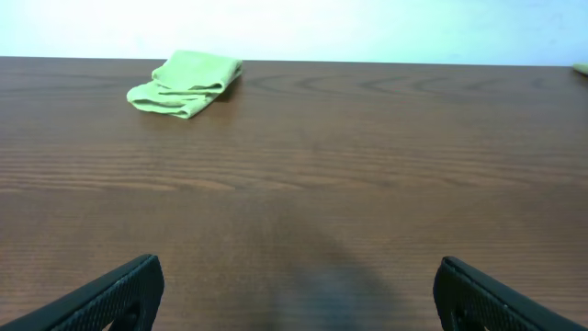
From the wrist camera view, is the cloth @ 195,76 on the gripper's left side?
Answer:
Yes.
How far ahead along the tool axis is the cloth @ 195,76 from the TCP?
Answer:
39.6 cm.
